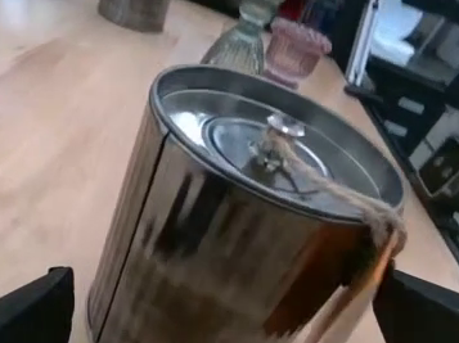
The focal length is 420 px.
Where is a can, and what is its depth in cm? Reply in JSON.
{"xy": [234, 246], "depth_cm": 9.6}
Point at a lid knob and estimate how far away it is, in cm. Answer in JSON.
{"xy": [286, 129], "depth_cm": 11.5}
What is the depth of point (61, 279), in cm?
9.5
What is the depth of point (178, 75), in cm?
12.0
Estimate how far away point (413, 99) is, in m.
0.712
